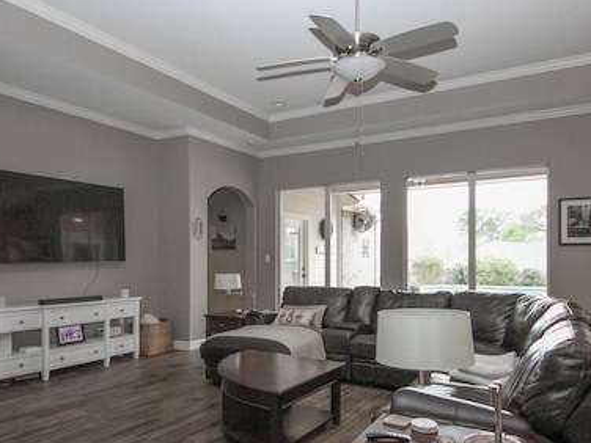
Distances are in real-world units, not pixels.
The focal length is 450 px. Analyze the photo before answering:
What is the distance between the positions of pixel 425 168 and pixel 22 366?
5.19 m

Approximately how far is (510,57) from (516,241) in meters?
2.18

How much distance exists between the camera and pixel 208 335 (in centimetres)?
588

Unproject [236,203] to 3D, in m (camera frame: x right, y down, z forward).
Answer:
(-1.00, -0.29, 7.76)

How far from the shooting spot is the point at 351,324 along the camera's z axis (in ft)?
16.4

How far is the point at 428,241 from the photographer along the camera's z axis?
6123 millimetres

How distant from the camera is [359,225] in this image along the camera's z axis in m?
7.14

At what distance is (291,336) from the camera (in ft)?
14.4

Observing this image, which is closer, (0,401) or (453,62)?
(0,401)

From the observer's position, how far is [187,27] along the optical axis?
4166 millimetres

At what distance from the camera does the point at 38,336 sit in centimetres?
491

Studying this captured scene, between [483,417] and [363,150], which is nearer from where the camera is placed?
[483,417]

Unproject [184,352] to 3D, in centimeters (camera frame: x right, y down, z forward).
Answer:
(-146, 174, 588)

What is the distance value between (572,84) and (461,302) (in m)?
2.50

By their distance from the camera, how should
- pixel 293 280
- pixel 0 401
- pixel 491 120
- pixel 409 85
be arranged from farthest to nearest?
pixel 293 280, pixel 491 120, pixel 409 85, pixel 0 401

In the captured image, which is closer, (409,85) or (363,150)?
(409,85)

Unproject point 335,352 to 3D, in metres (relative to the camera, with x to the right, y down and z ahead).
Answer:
(0.42, 1.38, 4.63)

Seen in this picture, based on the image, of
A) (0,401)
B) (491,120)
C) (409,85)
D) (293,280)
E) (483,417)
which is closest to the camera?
(483,417)

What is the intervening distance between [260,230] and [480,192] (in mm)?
3341

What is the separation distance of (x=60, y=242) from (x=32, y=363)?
1335mm

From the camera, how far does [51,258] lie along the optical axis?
4990 mm

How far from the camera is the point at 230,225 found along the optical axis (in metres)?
7.72

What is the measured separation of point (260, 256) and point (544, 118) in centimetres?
434
